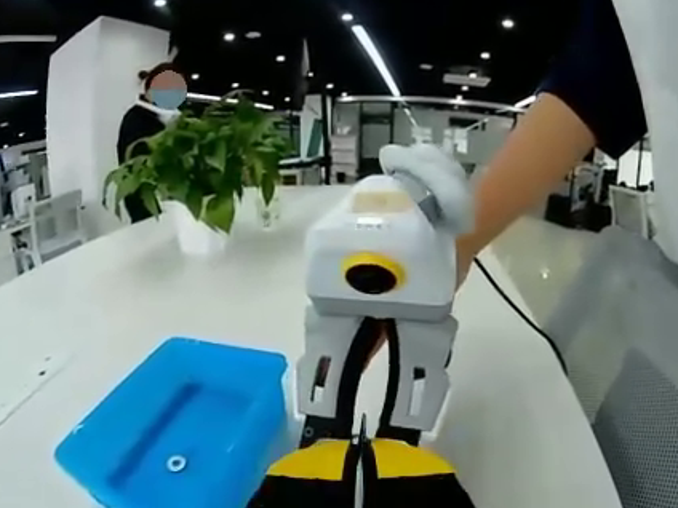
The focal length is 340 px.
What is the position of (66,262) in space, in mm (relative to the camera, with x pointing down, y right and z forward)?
(0, -749, 703)

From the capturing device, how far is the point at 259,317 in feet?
1.405

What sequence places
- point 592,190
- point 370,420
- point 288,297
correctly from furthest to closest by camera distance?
point 592,190 > point 288,297 > point 370,420

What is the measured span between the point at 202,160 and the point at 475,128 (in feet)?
19.194

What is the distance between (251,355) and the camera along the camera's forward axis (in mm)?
260

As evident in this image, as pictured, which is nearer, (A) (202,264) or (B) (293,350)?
(B) (293,350)

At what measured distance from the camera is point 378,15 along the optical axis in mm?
3427

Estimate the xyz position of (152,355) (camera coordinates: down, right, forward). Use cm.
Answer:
(8.3, -16.3, 25.1)

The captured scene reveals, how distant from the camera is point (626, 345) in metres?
0.251

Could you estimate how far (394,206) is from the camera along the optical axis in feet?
0.468

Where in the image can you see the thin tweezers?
[357,468]

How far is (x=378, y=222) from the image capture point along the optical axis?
13.8cm

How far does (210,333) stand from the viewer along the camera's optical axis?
38.8 centimetres

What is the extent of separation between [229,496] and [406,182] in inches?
8.15

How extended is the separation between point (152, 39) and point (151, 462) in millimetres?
4012

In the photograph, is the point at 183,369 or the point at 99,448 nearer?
the point at 99,448

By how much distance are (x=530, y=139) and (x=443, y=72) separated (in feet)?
19.013

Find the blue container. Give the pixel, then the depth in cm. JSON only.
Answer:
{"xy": [239, 432], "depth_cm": 18.5}

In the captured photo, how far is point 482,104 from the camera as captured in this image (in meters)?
5.245
